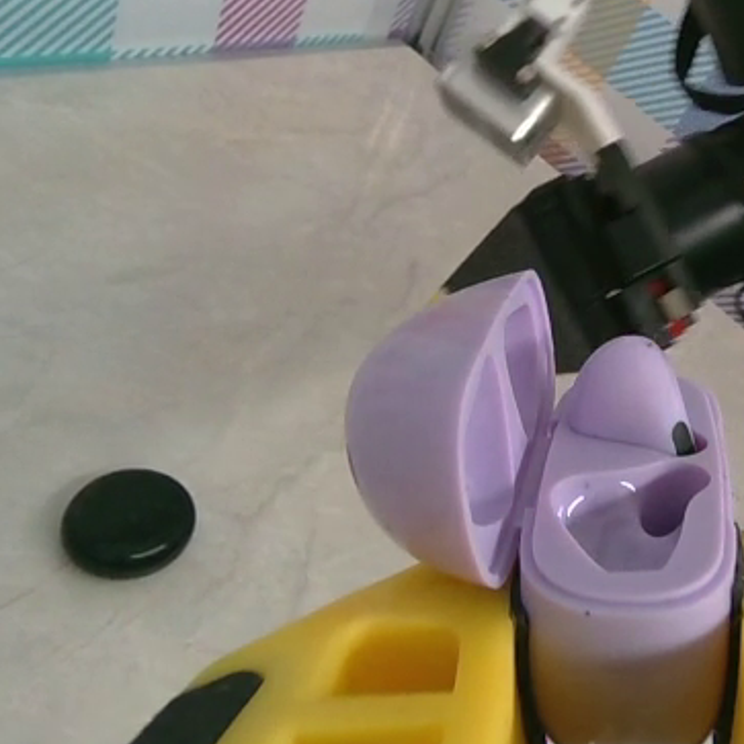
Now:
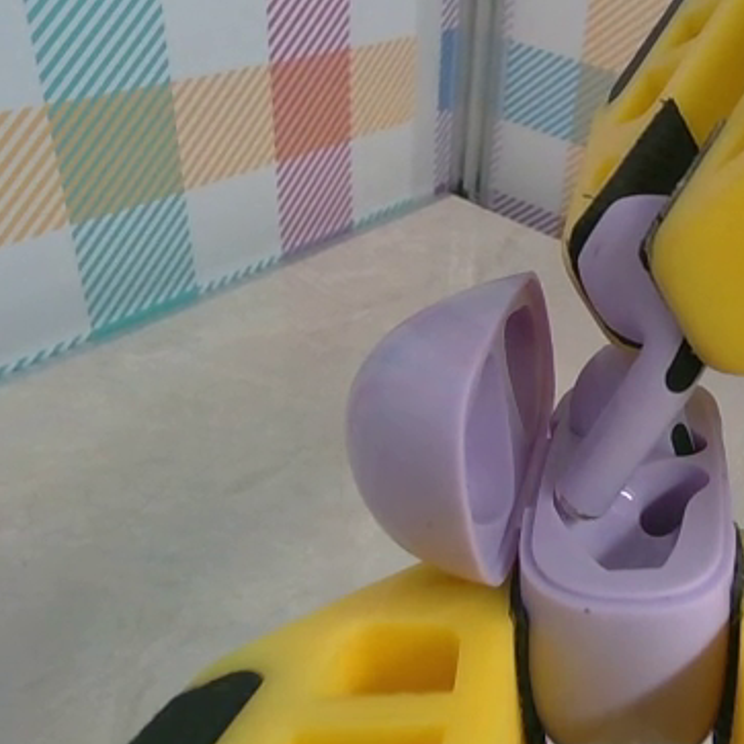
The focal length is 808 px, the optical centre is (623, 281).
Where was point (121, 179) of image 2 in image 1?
out of view
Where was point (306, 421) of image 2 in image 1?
[209, 230]
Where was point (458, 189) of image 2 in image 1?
[413, 41]
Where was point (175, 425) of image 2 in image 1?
[62, 191]
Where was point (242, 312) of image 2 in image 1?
[159, 94]
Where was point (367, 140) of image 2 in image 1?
out of view
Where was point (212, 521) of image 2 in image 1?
[86, 305]
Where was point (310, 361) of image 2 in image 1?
[224, 169]
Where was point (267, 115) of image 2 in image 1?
out of view
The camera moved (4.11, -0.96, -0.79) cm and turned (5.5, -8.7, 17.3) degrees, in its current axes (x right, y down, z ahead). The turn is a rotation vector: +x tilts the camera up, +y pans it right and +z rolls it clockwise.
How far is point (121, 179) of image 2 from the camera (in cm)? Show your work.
Match in image 1: out of view, so can't triangulate
Depth by eye ≈ 58.3 cm
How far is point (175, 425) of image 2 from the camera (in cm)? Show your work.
Match in image 1: (62, 191)
Lens distortion: too large to triangulate
Depth by eye ≈ 51.8 cm
